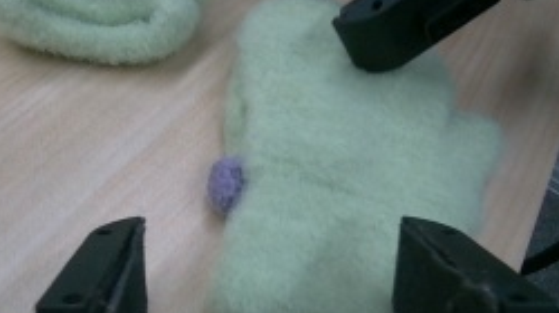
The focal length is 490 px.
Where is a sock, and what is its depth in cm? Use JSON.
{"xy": [356, 153], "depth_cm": 12.4}
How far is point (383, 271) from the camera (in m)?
0.11
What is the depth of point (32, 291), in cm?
11.1
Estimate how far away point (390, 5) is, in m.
0.13
